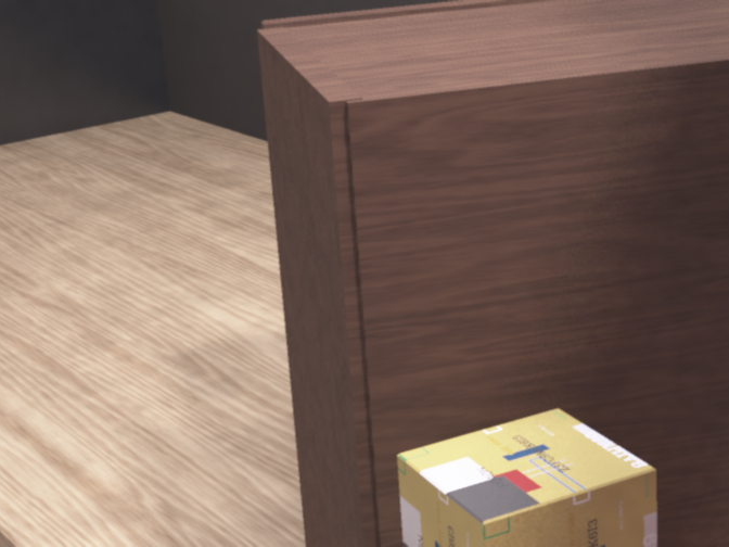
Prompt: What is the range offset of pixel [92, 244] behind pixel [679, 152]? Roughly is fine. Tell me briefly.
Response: The gap is 938 millimeters.

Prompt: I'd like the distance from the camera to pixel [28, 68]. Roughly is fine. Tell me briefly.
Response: 2042 millimeters or so.

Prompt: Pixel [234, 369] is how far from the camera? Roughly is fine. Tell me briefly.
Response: It's 1212 millimeters away.

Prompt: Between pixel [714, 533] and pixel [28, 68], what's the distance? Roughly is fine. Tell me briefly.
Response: The distance is about 1540 millimeters.

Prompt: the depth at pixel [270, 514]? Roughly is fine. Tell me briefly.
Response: Approximately 969 millimeters.

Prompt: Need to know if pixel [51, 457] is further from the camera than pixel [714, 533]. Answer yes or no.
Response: yes

